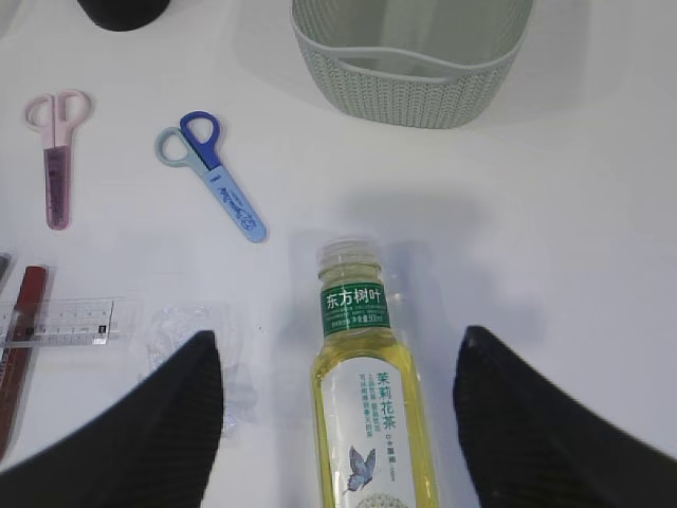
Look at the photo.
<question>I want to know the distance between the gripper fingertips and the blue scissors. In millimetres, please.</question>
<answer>The gap between the jaw tips and the blue scissors is about 306 mm.</answer>
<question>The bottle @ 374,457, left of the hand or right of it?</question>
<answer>In the photo, the bottle @ 374,457 is found to the right of the gripper.</answer>
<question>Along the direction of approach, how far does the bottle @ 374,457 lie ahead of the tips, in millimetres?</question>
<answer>The axial distance from the jaws to the bottle @ 374,457 is 91 mm.</answer>
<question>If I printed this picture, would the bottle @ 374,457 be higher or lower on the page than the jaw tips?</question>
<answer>The bottle @ 374,457 is lower in the picture.</answer>
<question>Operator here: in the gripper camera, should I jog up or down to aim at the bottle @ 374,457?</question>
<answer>In this camera frame, the fingers aim at the bottle @ 374,457 once they move down.</answer>
